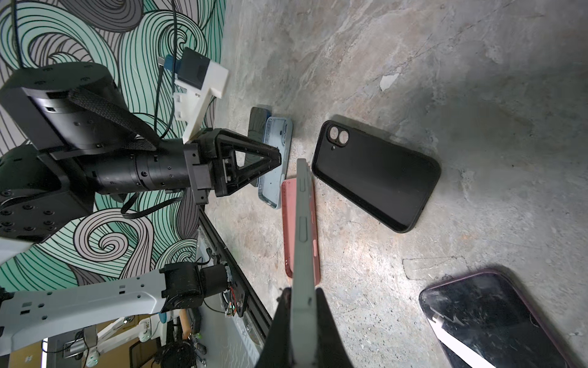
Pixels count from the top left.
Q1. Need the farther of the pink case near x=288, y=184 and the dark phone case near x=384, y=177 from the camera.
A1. pink case

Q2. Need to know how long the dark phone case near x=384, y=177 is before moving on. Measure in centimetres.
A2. 15.2

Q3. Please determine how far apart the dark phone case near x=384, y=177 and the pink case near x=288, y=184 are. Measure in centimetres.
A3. 16.9

